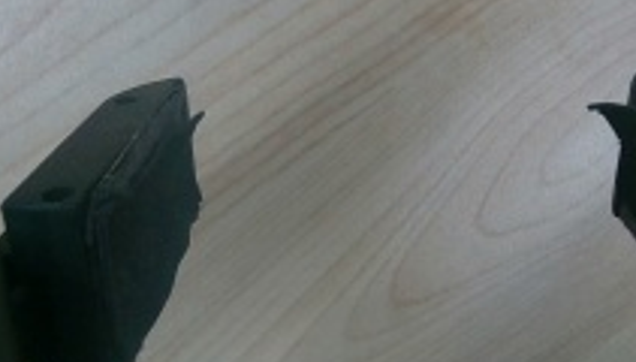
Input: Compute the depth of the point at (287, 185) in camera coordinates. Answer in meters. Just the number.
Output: 0.173
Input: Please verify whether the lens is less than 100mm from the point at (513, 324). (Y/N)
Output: N
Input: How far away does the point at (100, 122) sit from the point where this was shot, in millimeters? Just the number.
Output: 95
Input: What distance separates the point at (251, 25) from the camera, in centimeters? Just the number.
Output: 16.8
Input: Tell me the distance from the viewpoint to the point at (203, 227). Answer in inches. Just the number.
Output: 6.9
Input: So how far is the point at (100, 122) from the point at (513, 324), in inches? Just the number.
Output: 5.0
